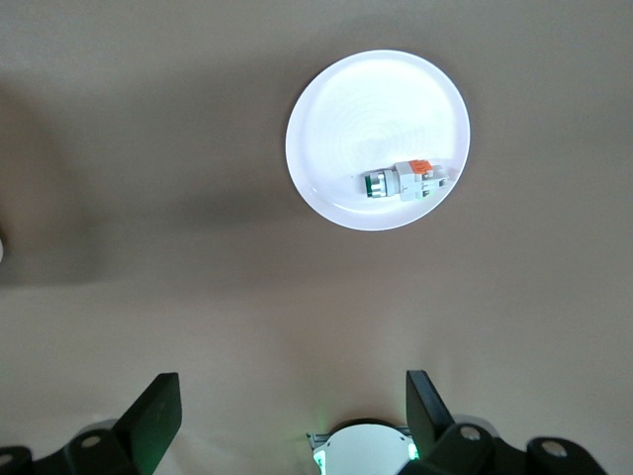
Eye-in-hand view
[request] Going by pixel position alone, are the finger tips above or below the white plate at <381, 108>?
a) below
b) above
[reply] a
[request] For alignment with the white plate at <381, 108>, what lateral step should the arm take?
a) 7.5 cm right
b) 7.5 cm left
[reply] a
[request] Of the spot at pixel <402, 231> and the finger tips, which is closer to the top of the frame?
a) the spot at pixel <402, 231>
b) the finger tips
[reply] a
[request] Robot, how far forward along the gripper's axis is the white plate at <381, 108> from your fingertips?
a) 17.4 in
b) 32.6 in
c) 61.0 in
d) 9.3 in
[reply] d
